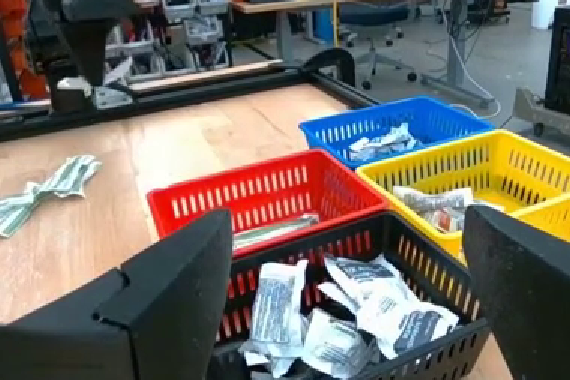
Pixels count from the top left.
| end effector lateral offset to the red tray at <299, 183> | Left: 0.010 m |
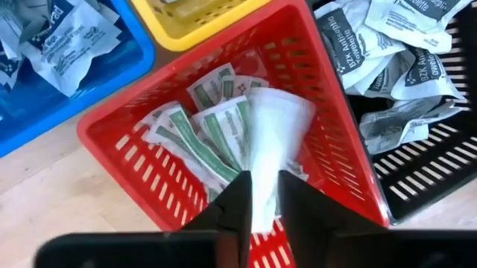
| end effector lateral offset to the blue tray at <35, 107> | Left: 0.131 m |
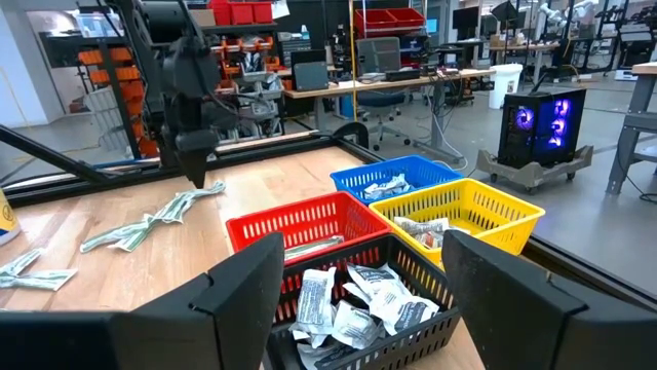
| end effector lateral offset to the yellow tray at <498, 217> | Right: 0.186 m |
